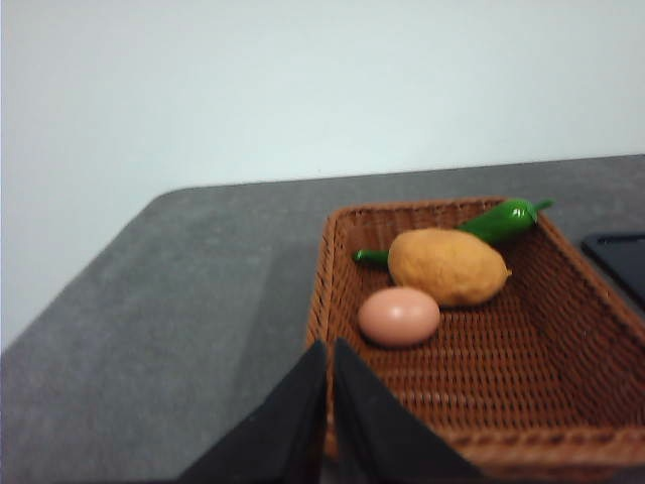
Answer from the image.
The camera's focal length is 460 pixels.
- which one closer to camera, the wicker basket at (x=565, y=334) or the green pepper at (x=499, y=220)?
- the wicker basket
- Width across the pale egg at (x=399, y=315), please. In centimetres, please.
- about 5.9 cm
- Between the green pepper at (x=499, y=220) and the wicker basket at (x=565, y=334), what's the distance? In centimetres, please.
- about 11.7 cm
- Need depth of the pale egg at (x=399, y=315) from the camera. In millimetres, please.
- about 321 mm
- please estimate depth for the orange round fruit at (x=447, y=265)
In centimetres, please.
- about 34.7 cm
